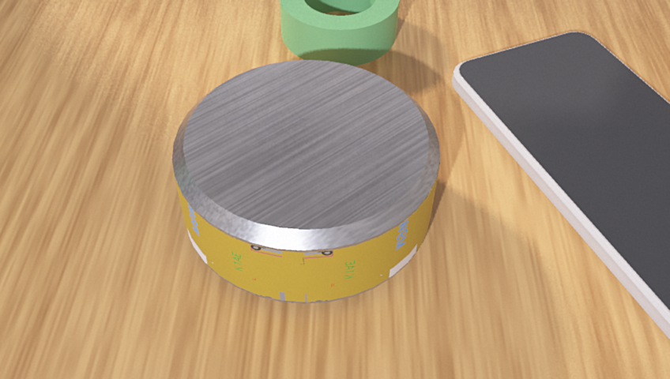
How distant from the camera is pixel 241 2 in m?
0.332

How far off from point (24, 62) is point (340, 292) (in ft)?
0.593

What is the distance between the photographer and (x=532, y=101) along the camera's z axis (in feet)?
0.900

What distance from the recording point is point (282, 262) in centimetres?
20.0

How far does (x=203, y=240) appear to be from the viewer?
213 millimetres

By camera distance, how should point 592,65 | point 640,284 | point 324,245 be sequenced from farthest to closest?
point 592,65 > point 640,284 > point 324,245

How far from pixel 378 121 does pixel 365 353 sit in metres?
0.073

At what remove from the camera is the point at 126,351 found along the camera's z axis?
208mm

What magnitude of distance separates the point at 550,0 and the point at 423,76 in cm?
8.9

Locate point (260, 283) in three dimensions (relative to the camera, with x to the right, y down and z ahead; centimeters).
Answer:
(-2.2, 2.8, 21.0)

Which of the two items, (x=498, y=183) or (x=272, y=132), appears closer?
(x=272, y=132)

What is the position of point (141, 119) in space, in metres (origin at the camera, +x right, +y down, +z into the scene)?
(-0.076, -0.028, 0.276)

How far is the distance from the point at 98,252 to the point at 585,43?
215 mm

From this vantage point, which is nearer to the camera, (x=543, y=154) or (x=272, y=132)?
(x=272, y=132)

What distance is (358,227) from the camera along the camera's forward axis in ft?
0.647

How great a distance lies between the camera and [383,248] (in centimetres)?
20.6

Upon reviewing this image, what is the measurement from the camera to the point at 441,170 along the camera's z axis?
26.0cm

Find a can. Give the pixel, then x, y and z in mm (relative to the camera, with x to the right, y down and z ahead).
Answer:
(306, 180), at (-8, -3, 207)
